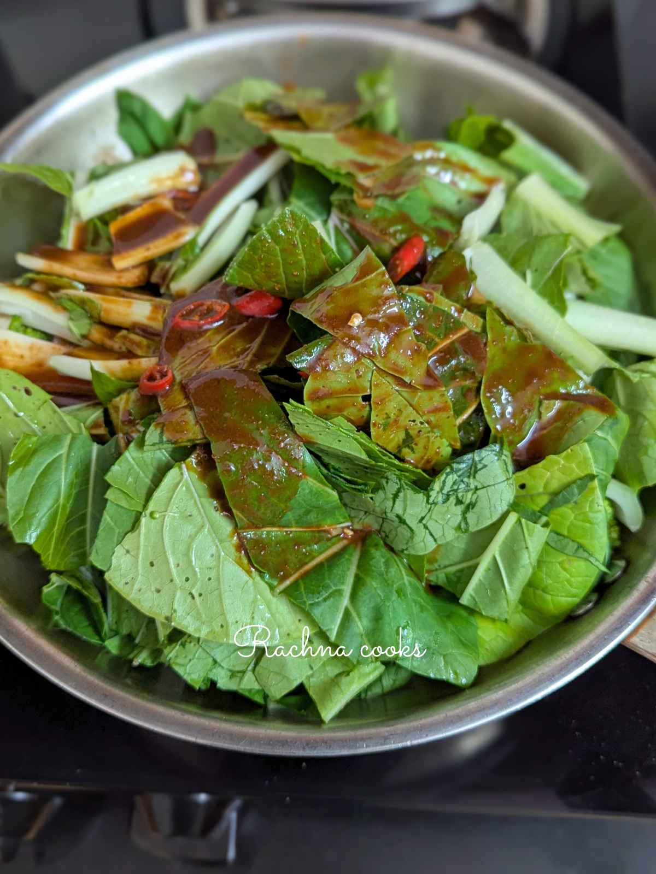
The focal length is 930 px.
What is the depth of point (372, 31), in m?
0.505
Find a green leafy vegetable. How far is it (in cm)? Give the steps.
Pixel: (197, 567)
Edges: (146, 508), (272, 642)
Size in pixels = √((272 - 146)² + (642 - 508)²) = 184 px
Physical size ≈ 7.0 cm
Depth = focal length × physical size / size in pixels = 930 × 7.0 / 184 = 35.4 cm
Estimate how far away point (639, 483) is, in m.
0.386
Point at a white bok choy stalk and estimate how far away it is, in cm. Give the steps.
Pixel: (532, 309)
Edges: (466, 250), (598, 369)
Size in pixels = √((598 - 466)² + (369 - 250)²) = 178 px
Physical size ≈ 7.6 cm
Depth = focal length × physical size / size in pixels = 930 × 7.6 / 178 = 39.7 cm
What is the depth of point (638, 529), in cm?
38.6
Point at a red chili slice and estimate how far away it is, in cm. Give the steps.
Pixel: (200, 314)
Edges: (171, 323), (229, 307)
Size in pixels = √((229 - 171)² + (323 - 307)²) = 60 px
Physical size ≈ 2.5 cm
Depth = focal length × physical size / size in pixels = 930 × 2.5 / 60 = 38.8 cm
